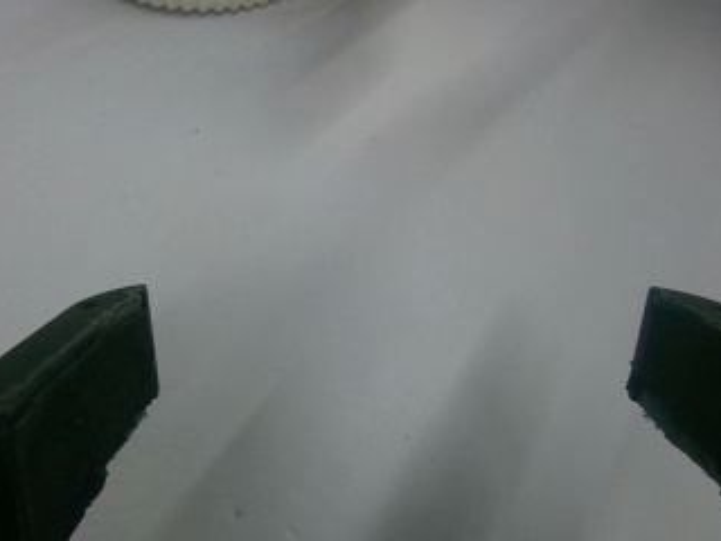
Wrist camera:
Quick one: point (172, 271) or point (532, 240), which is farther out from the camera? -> Point (532, 240).
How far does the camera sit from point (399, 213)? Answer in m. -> Around 0.171 metres.
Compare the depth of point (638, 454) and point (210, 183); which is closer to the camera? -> Point (638, 454) sits closer.
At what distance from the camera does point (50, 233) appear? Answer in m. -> The depth is 0.150 metres.
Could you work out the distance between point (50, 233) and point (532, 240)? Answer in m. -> I get 0.158 metres.
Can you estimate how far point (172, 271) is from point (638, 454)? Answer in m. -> About 0.141 metres, straight-line.
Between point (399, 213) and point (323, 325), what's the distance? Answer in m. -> ~0.052 metres
